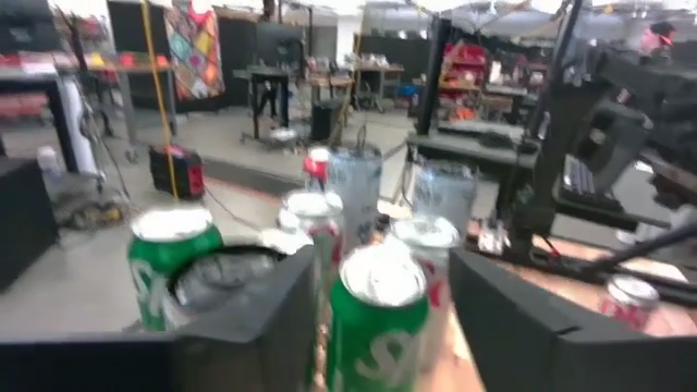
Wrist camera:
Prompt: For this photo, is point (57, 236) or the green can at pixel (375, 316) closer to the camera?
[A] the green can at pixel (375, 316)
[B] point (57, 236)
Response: [A] the green can at pixel (375, 316)

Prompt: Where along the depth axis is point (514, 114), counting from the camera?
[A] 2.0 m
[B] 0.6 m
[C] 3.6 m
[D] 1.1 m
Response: [C] 3.6 m

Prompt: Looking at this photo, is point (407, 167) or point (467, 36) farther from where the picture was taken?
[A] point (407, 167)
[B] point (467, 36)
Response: [A] point (407, 167)

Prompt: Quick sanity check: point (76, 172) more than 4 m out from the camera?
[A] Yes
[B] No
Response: [B] No

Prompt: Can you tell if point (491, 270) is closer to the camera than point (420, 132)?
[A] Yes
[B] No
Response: [A] Yes

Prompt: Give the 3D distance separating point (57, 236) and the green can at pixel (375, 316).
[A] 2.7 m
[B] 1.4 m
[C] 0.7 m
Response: [A] 2.7 m

